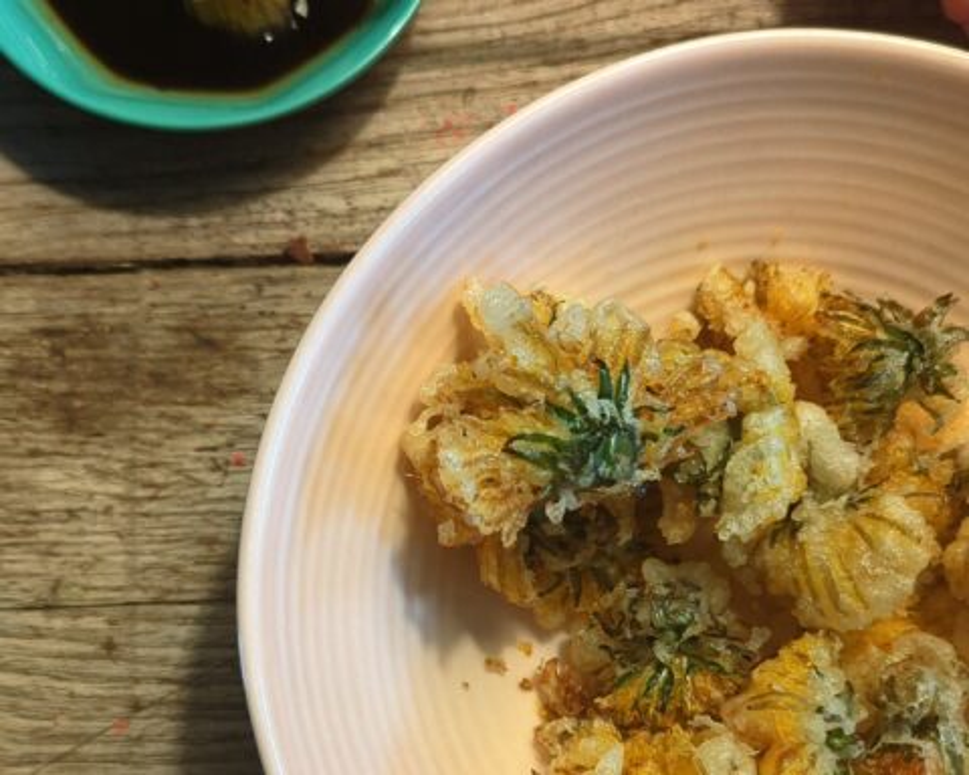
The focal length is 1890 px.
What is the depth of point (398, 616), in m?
0.320
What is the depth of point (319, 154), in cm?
35.7
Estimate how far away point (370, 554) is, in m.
0.316
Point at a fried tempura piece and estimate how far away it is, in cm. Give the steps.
Location: (562, 412)
Edge pixels: (408, 457), (743, 364)
Size in the image = sqrt((743 - 408)^2 + (457 - 364)^2) = 348 px
Physical size ≈ 5.5 cm
Depth = focal length * physical size / size in the image = 1890 * 5.5 / 348 = 29.9 cm
